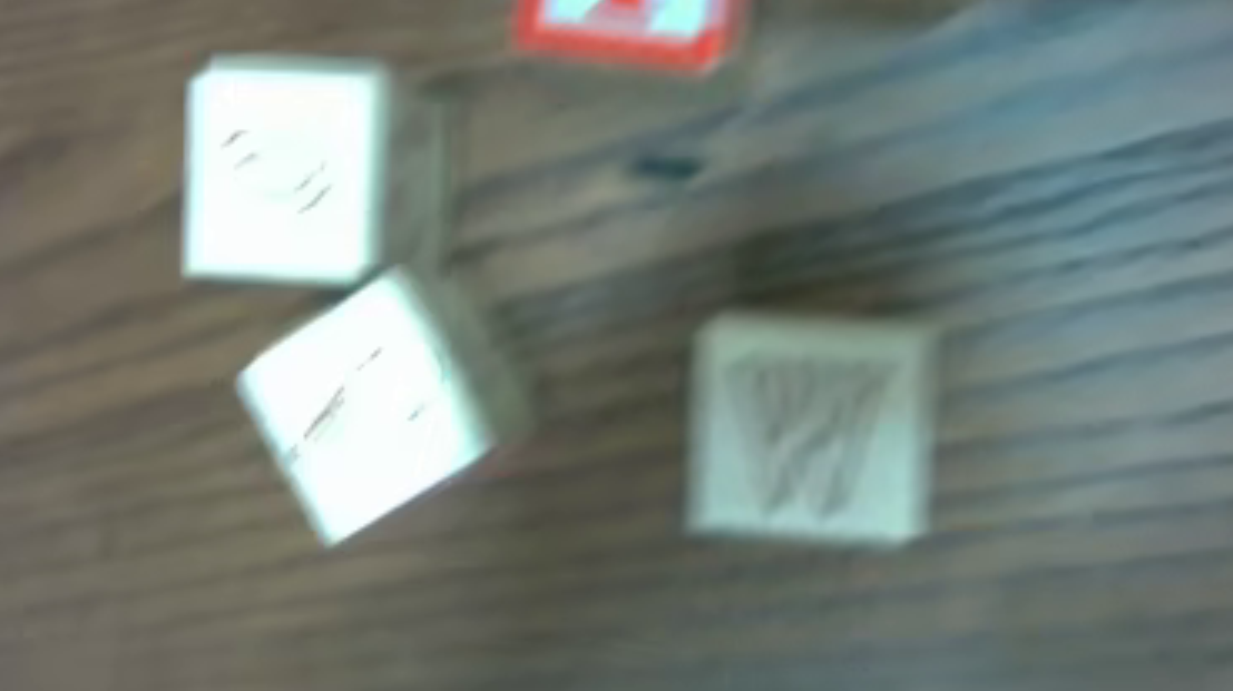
Q1. For a two-finger grasp, how wide is the pale block @ (319, 138)? Use cm.
A1. about 4 cm

Q2. I want to know how far the pale block @ (319, 138) is from the camera. Use cm.
A2. about 16 cm

